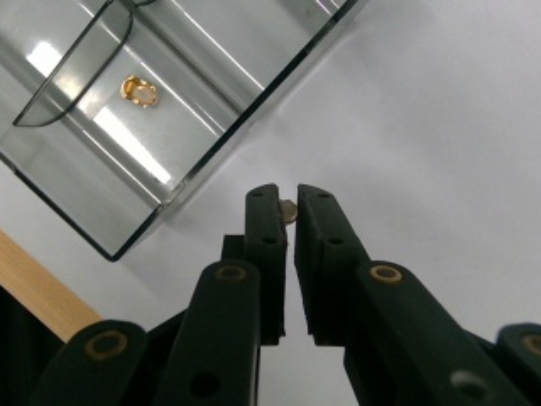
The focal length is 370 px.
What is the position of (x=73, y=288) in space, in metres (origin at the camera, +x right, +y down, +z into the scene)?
(-0.089, 0.039, 0.163)

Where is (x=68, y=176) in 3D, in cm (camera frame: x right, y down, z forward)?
(-8.6, -1.1, 15.3)

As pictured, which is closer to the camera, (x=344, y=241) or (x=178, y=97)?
(x=344, y=241)

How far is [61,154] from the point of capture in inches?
5.94

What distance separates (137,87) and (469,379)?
139 mm

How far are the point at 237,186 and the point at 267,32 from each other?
0.061m

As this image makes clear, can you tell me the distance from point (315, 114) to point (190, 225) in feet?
0.226

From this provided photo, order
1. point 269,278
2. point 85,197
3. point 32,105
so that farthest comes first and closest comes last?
point 85,197, point 32,105, point 269,278

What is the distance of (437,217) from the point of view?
151 millimetres

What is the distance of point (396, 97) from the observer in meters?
0.143

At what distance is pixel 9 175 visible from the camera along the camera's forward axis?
0.507ft

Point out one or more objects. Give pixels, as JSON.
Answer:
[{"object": "small gold ring", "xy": [137, 92]}]

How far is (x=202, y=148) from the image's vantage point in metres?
0.148

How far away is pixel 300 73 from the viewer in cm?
14.2

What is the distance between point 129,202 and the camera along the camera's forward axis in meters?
0.154

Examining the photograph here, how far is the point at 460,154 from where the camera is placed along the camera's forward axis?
0.146 metres

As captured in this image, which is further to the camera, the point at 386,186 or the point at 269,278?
the point at 386,186

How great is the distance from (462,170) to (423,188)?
1.6cm
